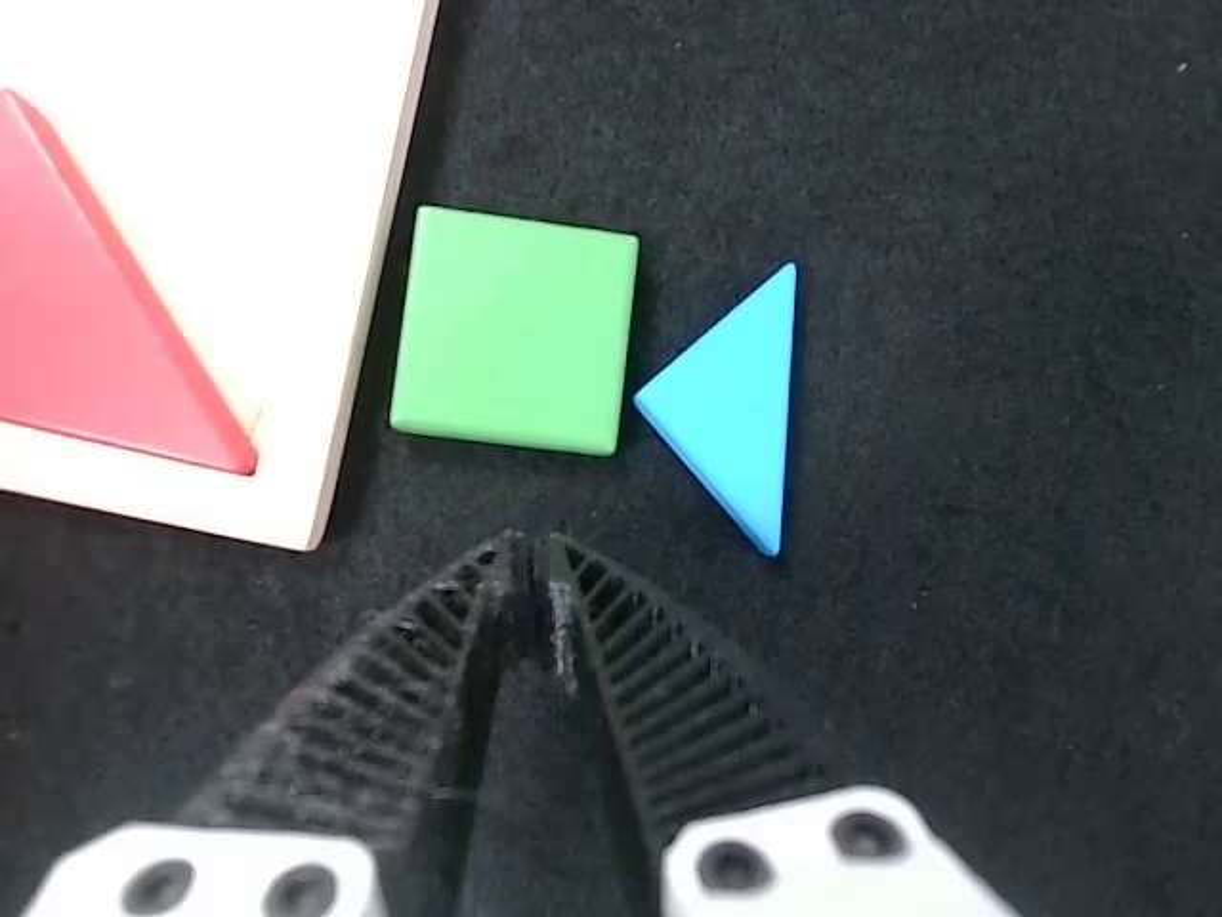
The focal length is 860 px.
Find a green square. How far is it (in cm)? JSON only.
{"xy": [520, 304], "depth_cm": 14.2}
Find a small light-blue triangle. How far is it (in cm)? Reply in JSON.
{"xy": [718, 402], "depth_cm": 14.5}
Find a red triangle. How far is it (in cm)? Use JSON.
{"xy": [100, 367], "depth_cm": 13.7}
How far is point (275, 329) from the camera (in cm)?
14.6
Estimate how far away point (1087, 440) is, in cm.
15.7
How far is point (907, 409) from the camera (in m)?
0.15
